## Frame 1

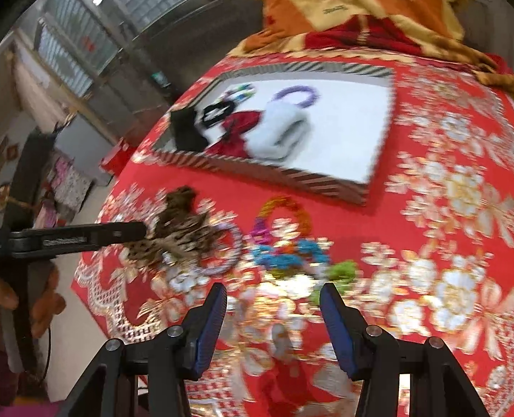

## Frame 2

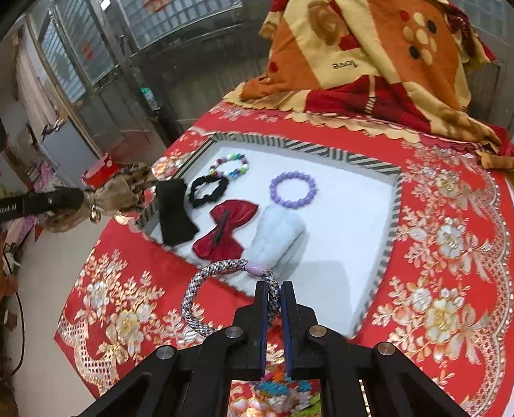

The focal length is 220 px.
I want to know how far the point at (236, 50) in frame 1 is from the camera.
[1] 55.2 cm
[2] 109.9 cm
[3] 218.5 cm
[1] 55.2 cm

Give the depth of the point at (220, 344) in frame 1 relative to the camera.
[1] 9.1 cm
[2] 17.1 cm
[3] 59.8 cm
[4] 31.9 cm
[2] 17.1 cm

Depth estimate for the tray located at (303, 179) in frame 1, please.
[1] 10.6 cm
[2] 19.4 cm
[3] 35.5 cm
[2] 19.4 cm

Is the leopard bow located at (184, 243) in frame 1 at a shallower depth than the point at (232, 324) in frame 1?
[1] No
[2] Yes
[1] No

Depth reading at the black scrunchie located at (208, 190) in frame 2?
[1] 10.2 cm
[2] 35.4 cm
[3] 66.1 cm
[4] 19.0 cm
[2] 35.4 cm

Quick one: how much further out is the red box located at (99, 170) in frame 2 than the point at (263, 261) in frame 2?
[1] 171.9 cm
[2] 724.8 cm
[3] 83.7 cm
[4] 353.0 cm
[1] 171.9 cm

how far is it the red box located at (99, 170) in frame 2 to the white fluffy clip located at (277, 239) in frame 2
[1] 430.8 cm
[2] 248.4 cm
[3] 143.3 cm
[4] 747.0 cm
[2] 248.4 cm

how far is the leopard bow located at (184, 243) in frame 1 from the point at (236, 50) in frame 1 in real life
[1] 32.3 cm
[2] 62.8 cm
[2] 62.8 cm

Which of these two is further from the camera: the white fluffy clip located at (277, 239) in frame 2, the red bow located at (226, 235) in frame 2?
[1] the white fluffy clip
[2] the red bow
[2] the red bow

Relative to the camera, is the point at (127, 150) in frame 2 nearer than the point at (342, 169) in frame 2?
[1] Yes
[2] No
[2] No

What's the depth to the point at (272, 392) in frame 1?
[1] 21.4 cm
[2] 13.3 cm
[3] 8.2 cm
[2] 13.3 cm

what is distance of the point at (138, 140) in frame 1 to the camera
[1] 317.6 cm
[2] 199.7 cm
[2] 199.7 cm

